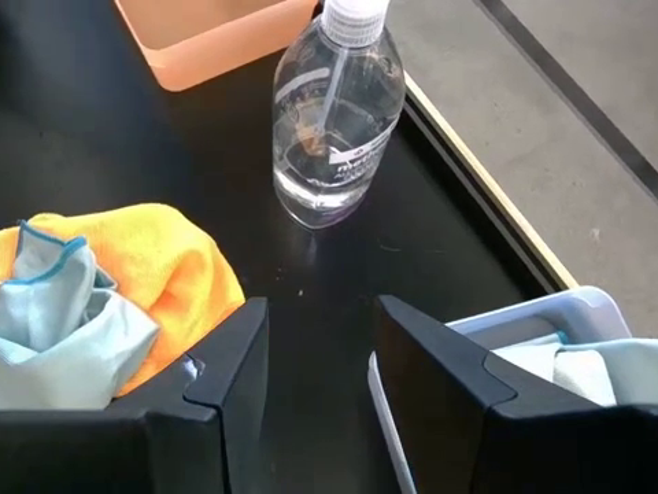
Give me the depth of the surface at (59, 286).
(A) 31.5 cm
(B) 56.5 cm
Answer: A
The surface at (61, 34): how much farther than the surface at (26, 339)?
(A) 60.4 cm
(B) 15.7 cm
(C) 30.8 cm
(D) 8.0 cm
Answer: B
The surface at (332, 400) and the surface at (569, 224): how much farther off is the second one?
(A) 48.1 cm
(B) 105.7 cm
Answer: B
